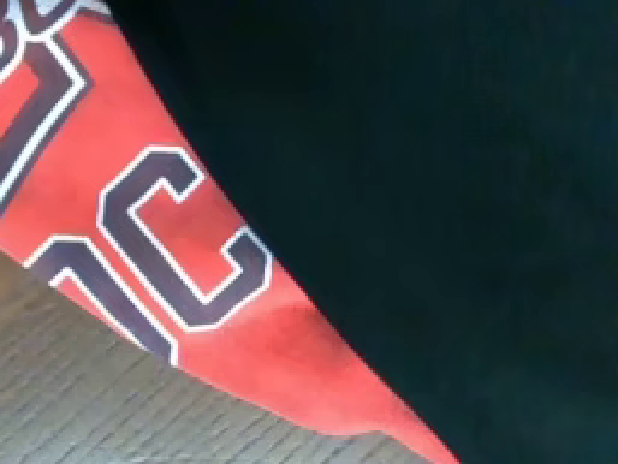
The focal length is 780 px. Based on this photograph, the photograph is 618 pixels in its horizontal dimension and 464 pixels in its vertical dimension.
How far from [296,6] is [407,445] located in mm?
122

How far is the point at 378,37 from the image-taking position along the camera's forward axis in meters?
0.209

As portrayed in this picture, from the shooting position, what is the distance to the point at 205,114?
20.3cm

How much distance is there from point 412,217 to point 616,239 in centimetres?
5.5

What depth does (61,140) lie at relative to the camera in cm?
19.6

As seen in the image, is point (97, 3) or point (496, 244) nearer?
point (97, 3)

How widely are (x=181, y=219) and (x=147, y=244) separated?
1.1cm

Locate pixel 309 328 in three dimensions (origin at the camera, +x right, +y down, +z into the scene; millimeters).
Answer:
(-1, 26, 211)

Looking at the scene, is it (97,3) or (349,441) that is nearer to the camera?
(97,3)

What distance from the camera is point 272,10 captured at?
20.3cm

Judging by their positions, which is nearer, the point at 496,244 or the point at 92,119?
the point at 92,119

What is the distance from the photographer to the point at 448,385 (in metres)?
0.220

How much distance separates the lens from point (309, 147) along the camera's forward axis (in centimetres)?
20.7

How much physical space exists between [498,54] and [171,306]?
106 mm

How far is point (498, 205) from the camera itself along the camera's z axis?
219 mm

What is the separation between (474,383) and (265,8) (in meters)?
0.113

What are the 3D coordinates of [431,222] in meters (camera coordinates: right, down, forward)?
(0.031, -0.002, 0.215)

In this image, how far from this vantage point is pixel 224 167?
20.5cm

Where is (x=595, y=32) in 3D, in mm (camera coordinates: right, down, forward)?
(71, -50, 221)

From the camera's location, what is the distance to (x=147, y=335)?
20.2 cm

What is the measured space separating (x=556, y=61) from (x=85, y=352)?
0.476 feet
